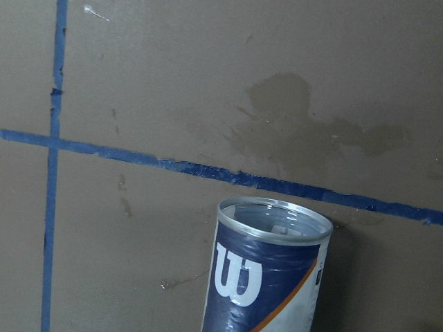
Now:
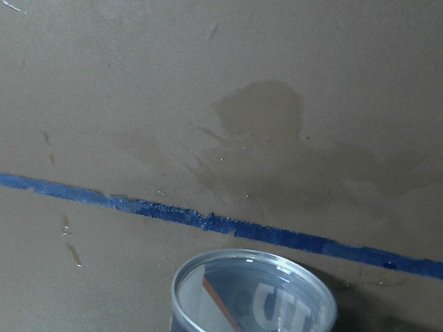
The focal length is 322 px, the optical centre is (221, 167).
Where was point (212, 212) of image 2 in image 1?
[240, 170]
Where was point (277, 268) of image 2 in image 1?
[288, 212]
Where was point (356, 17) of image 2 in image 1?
[348, 31]
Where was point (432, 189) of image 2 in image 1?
[400, 151]
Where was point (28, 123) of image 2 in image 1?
[101, 102]
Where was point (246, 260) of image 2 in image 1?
[266, 206]
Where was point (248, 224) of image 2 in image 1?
[268, 179]
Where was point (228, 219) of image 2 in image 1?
[253, 175]
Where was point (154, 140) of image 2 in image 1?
[200, 115]
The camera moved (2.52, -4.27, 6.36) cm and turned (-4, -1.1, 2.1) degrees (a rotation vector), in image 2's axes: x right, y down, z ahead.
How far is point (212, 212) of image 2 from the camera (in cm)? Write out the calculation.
Match in image 1: (240, 170)
Lens distortion: small
Corrected for the turn = (240, 170) rotated by (4, 1.1, -2.1) degrees = (246, 147)
Parallax in y = 147 - 212 = -65 px
Pixels from centre = 147 - 167 = -20 px
Depth = (focal length * move down - pixels from centre * move ahead) / parallax = (322 * (-4.27) - (-20) * 6.36) / (-65) = (-1374.94 - (-127.2)) / (-65) = -1247.74 / (-65) = 19.2 cm
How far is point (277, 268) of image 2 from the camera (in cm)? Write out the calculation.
Match in image 1: (288, 212)
Lens distortion: small
Corrected for the turn = (288, 212) rotated by (4, 1.1, -2.1) degrees = (295, 187)
Parallax in y = 187 - 268 = -81 px
Pixels from centre = 187 - 167 = 20 px
Depth = (focal length * move down - pixels from centre * move ahead) / parallax = (322 * (-4.27) - 20 * 6.36) / (-81) = (-1374.94 - 127.2) / (-81) = -1502.14 / (-81) = 18.5 cm
